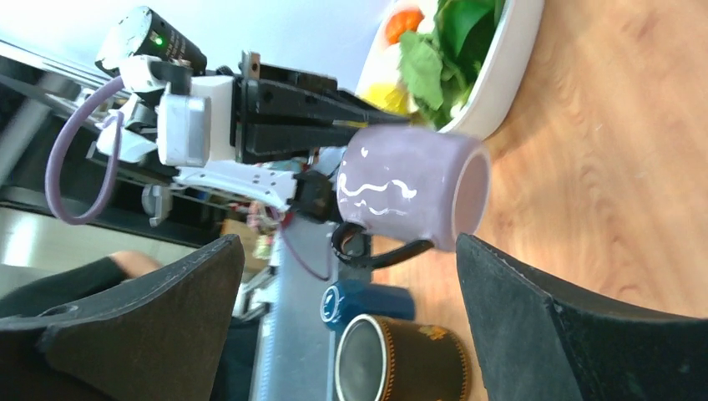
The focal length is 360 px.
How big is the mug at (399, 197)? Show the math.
Physical size ≈ 11.2 cm
Endpoints: (336, 192), (485, 205)
Apparent size = sqrt((485 - 336)^2 + (205 - 192)^2) = 150 px
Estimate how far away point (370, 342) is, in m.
0.381
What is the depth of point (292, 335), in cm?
83.4
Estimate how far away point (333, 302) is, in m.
0.472
